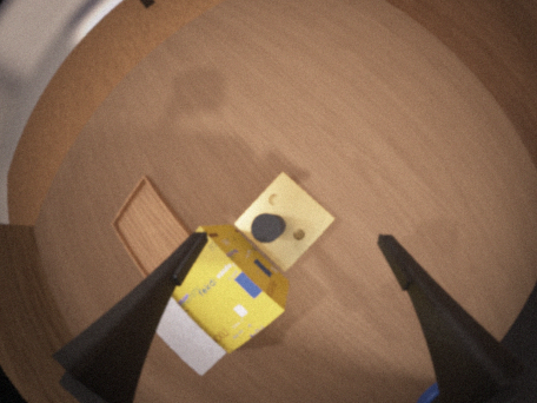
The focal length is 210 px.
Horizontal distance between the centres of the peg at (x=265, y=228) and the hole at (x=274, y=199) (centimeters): 2.6
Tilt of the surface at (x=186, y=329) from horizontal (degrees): 38
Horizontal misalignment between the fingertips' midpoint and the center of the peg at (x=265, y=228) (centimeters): 2.2
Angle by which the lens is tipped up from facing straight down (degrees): 10
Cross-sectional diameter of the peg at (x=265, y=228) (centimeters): 2.3
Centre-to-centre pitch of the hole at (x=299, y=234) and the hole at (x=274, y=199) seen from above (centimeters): 4.2
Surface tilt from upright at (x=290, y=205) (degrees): 90
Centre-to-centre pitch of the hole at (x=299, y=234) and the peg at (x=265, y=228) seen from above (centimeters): 2.6
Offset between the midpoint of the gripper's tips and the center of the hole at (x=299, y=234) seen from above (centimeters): 0.5
